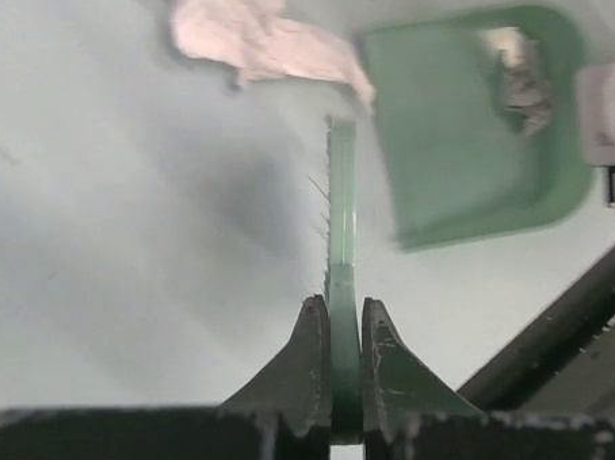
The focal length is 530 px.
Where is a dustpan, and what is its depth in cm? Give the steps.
Location: (468, 179)
Edge pixels: (466, 11), (507, 232)
Size in pixels = √((507 - 466)² + (232 - 11)²) = 225 px
Real size ≈ 14.7 cm
Distance from the camera = focal length · real size / size in pixels = 530 · 14.7 / 225 = 34.6 cm
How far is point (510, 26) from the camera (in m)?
0.34
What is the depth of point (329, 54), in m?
0.33
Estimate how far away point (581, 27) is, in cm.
34.6
